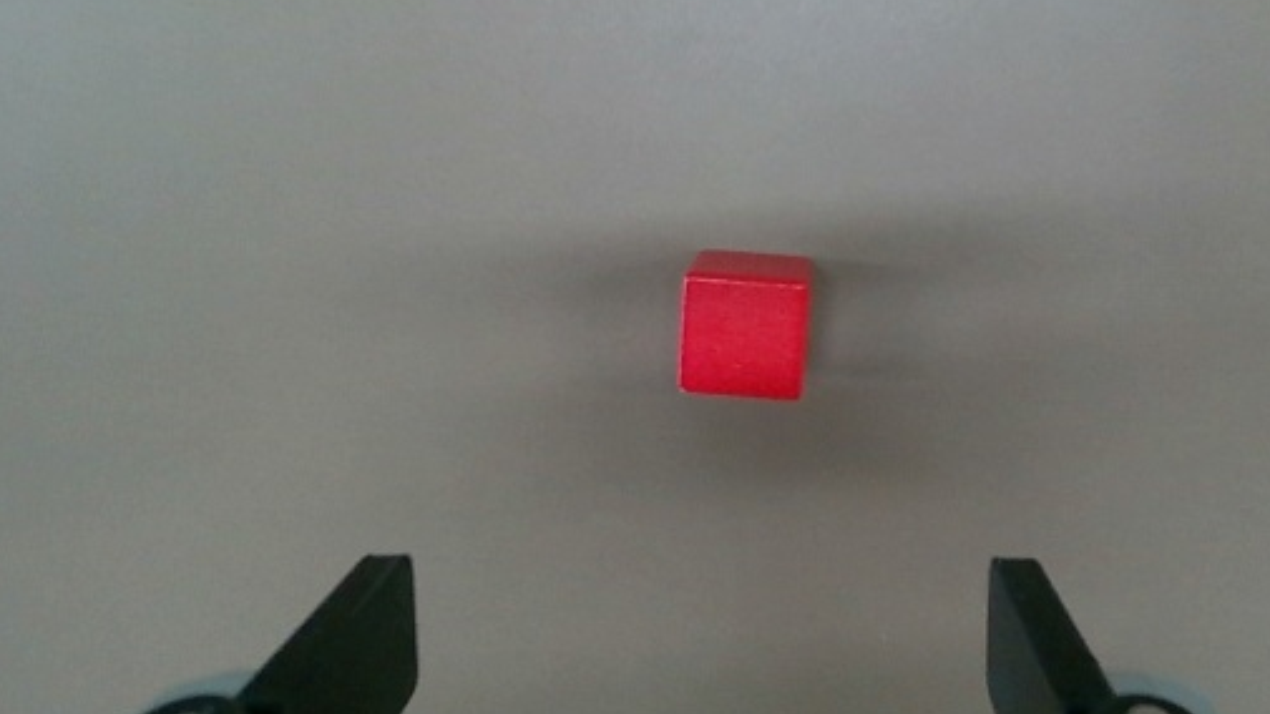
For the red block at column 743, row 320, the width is 4.7 cm.
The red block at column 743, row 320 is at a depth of 37.3 cm.
